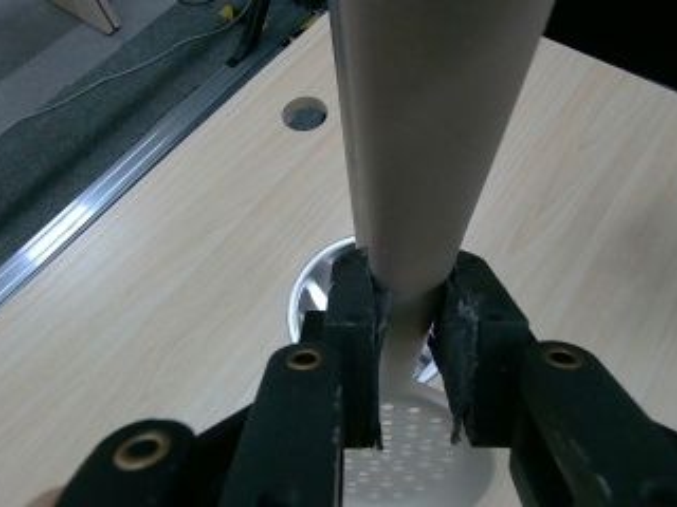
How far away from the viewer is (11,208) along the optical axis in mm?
1291

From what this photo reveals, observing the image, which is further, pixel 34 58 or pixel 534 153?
pixel 34 58

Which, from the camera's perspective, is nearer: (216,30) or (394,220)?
(394,220)

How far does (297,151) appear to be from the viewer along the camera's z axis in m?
0.483

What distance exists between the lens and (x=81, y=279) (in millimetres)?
436

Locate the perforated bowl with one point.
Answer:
(417, 453)

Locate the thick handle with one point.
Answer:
(426, 136)

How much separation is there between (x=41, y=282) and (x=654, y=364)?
54.3 cm

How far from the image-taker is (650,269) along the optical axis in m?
0.394

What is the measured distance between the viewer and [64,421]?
38.0 centimetres

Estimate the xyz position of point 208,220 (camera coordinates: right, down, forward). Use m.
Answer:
(-0.125, -0.032, 0.453)

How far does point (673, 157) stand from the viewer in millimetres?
443

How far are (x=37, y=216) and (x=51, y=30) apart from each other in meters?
0.753

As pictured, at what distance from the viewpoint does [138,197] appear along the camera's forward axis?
47.2 cm

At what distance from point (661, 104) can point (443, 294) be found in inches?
20.65

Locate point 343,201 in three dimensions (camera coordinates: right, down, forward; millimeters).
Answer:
(6, -51, 451)

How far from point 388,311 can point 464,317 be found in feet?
0.060

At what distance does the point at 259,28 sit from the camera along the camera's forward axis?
147.5 centimetres

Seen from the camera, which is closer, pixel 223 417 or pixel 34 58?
pixel 223 417
